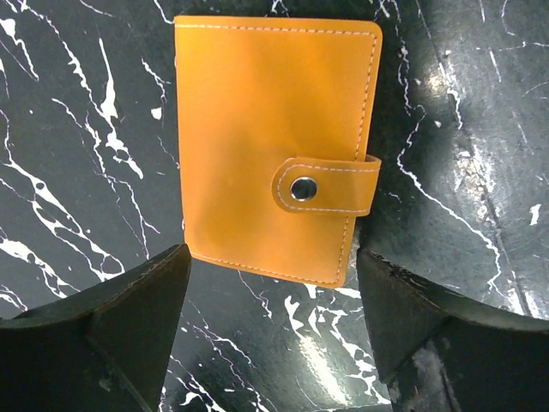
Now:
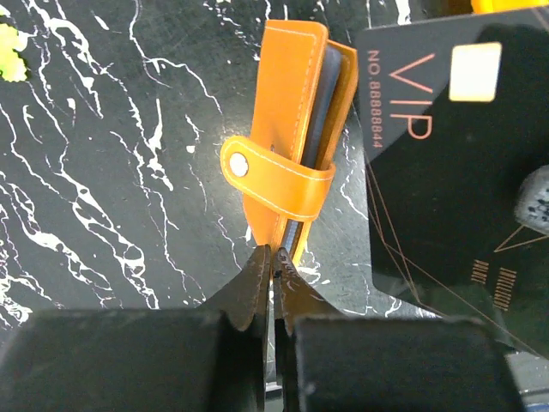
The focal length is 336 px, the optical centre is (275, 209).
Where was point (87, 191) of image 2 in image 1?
[43, 186]
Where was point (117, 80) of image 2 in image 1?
[43, 17]
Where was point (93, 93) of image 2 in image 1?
[19, 44]
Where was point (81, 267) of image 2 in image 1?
[59, 282]
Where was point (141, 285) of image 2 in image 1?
hidden
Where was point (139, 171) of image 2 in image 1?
[97, 153]
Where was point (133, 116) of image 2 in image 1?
[74, 71]
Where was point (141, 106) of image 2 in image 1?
[81, 53]
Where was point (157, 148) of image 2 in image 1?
[113, 118]
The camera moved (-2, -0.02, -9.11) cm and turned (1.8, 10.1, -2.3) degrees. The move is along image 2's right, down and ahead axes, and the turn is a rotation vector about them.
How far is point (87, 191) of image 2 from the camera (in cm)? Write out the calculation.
Match in image 1: (43, 186)
Lens distortion: small
Without the rotation = (43, 186) rotated by (-1.8, -10.1, 2.3) degrees = (-56, 182)
Disparity in x = -56 - 87 = -143 px
Pixels from centre = -56 - 275 = -331 px
Depth = (focal length · move right - pixels from centre · move ahead) / disparity = (336 · (-2) - (-331) · (-9.11)) / (-143) = (-672 - 3015.41) / (-143) = -3687.41 / (-143) = 25.8 cm
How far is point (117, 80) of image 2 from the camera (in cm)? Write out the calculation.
Match in image 1: (43, 17)
Lens distortion: small
Without the rotation = (43, 17) rotated by (-1.8, -10.1, 2.3) degrees = (-42, -9)
Disparity in x = -42 - 117 = -159 px
Pixels from centre = -42 - 275 = -317 px
Depth = (focal length · move right - pixels from centre · move ahead) / disparity = (336 · (-2) - (-317) · (-9.11)) / (-159) = (-672 - 2887.87) / (-159) = -3559.87 / (-159) = 22.4 cm
